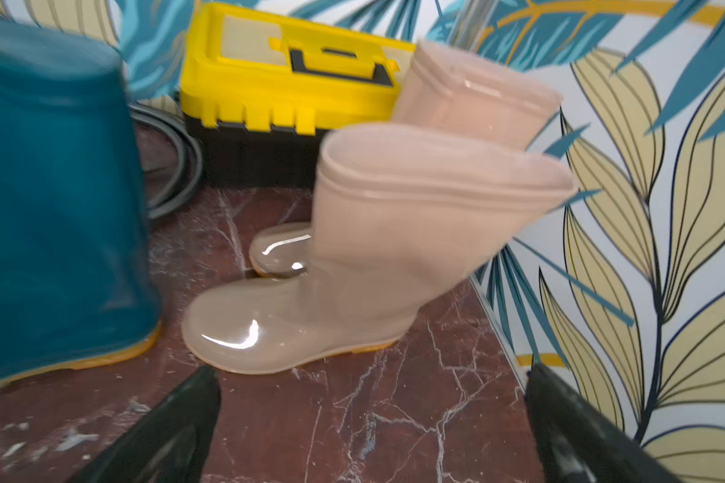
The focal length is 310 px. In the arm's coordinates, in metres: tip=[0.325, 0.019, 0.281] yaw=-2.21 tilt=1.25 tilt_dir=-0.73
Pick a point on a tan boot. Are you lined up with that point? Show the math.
Tan boot: pixel (424, 199)
Spot straight below the gripper: (289, 475)
Error right in the picture ≈ 0.033 m
Error up in the picture ≈ 0.092 m
Picture right, in the arm's axes = (cos(yaw), sin(yaw)) = (cos(-2.21), sin(-2.21)) = (-0.597, -0.803)
Picture up, in the arm's axes = (-sin(yaw), cos(yaw)) = (0.803, -0.597)
Move = error right · picture right + error up · picture up = 0.033 · (-0.597, -0.803) + 0.092 · (0.803, -0.597) = (0.054, -0.081) m
Goal = tip + move = (0.325, 0.019) + (0.054, -0.081) = (0.379, -0.062) m
Distance to move = √(0.054² + (-0.081)²) = 0.097 m
Lined up (within 0.02 m)? 0.097 ≥ 0.02, so no
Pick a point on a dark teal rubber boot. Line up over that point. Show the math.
Dark teal rubber boot: pixel (48, 300)
Spot straight below the gripper: (289, 475)
Error right in the picture ≈ -0.196 m
Error up in the picture ≈ 0.076 m
Picture right, in the arm's axes = (cos(yaw), sin(yaw)) = (cos(-2.21), sin(-2.21)) = (-0.597, -0.803)
Picture up, in the arm's axes = (-sin(yaw), cos(yaw)) = (0.803, -0.597)
Move = error right · picture right + error up · picture up = -0.196 · (-0.597, -0.803) + 0.076 · (0.803, -0.597) = (0.178, 0.112) m
Goal = tip + move = (0.325, 0.019) + (0.178, 0.112) = (0.503, 0.131) m
Distance to move = √(0.178² + 0.112²) = 0.210 m
Lined up already (within 0.02 m)? 0.210 ≥ 0.02, so no
